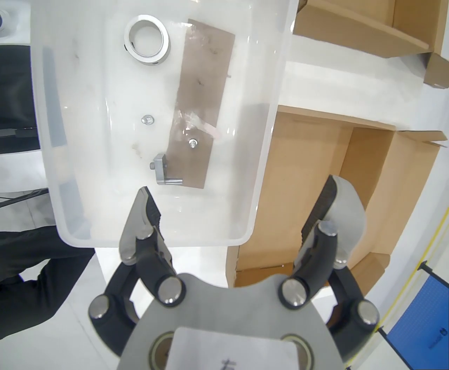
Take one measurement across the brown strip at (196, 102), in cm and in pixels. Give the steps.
True size ≈ 21.0 cm
Endpoints: (179, 185), (213, 27)
Size in the image = √((213 - 179)² + (185 - 27)²) = 162 px
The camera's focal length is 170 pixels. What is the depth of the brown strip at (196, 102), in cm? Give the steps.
Depth = focal length · true size / size in the image = 170 · 21.0 / 162 = 22.0 cm
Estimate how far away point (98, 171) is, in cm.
22.3
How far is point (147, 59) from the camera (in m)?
0.18
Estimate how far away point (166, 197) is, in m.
0.26
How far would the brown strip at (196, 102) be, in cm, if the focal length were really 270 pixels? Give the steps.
Depth = focal length · true size / size in the image = 270 · 21.0 / 162 = 35.0 cm
